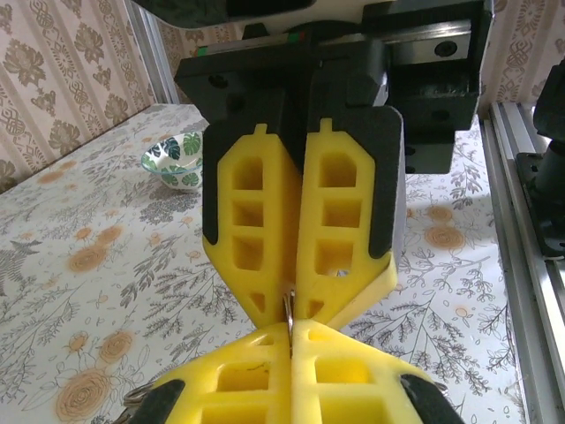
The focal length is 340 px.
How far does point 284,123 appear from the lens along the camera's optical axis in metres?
0.106

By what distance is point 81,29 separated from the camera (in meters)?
0.650

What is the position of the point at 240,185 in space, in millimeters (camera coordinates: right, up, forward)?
(-14, 8, 109)

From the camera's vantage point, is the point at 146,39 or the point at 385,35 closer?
the point at 385,35

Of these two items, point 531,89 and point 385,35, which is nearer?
point 385,35

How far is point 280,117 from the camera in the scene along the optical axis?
104mm

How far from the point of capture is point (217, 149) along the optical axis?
10.8 cm

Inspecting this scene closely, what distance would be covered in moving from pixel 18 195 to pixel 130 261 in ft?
0.978

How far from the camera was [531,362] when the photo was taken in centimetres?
25.0

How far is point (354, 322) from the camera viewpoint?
292 mm

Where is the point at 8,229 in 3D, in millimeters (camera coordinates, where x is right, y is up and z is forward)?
(-376, -23, 461)

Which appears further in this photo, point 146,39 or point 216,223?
point 146,39

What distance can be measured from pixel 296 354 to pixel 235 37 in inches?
30.46

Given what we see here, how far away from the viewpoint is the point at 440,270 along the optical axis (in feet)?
1.075

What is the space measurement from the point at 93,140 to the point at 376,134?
0.732 metres

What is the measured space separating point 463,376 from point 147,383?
0.238m

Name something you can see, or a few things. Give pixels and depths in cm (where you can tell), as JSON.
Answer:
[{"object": "green-patterned bowl", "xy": [177, 159], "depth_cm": 51.8}, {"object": "thin silvery keyring", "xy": [288, 311]}]

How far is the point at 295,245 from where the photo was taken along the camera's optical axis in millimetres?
113
